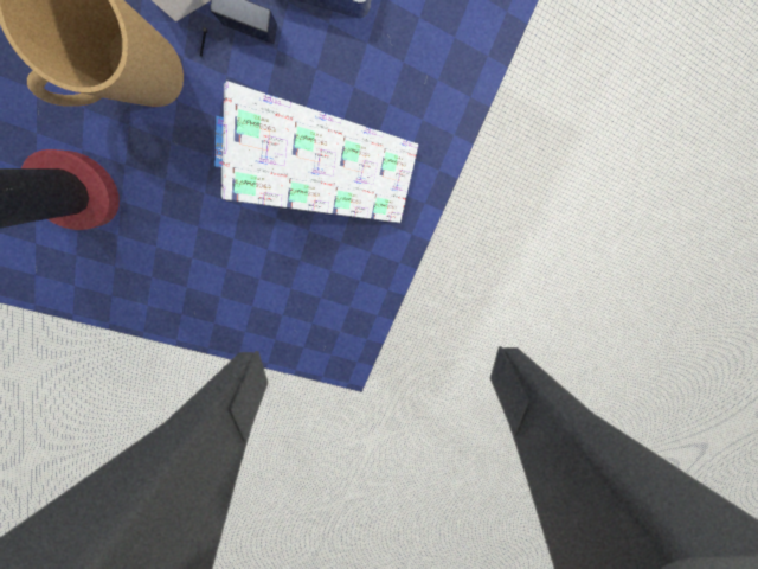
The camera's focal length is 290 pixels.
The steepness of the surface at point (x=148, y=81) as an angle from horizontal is 86°.
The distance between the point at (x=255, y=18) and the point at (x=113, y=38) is 0.157 m.
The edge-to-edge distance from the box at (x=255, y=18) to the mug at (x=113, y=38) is 0.057 m.
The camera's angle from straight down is 22°.
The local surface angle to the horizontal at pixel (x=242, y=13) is 1°.
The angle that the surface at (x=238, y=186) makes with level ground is 26°.
